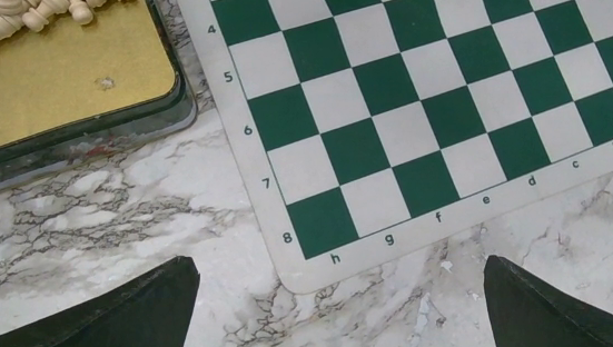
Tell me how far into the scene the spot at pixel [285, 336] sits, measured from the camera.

approx. 295mm

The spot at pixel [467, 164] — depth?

approx. 323mm

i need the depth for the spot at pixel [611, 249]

approx. 315mm

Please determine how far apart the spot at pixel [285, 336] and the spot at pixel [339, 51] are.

approx. 192mm

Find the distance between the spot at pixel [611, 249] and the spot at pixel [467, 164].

approx. 121mm

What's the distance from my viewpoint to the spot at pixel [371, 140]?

approx. 324mm

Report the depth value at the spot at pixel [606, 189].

approx. 324mm

